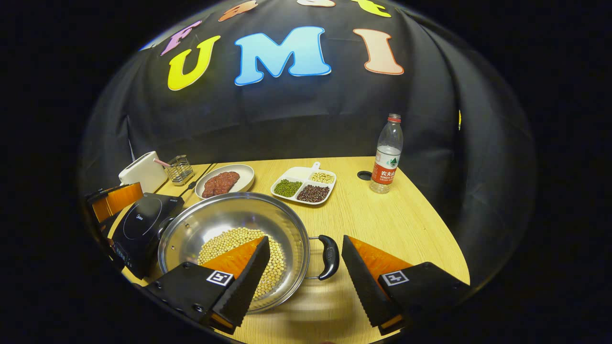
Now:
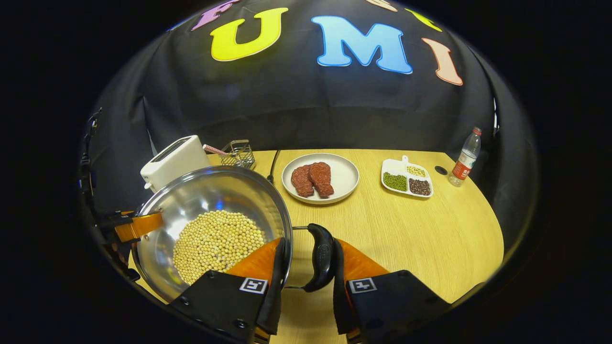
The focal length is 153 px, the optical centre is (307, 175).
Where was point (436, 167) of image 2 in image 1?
[360, 172]
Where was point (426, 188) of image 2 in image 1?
[321, 194]
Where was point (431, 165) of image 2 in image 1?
[354, 170]
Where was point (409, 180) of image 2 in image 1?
[305, 187]
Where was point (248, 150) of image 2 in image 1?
[186, 163]
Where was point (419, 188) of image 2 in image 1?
[312, 194]
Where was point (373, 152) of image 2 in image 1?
[292, 161]
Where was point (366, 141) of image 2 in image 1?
[287, 151]
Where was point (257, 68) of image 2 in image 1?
[196, 95]
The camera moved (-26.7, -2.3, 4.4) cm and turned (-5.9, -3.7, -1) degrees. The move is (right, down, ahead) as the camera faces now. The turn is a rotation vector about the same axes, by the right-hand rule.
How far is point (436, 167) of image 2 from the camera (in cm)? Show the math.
Match in image 1: (360, 172)
Lens distortion: too large to triangulate
Estimated depth ~ 42.8 cm
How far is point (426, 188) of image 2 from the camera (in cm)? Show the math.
Match in image 1: (321, 194)
Lens distortion: too large to triangulate
Estimated depth ~ 33.3 cm
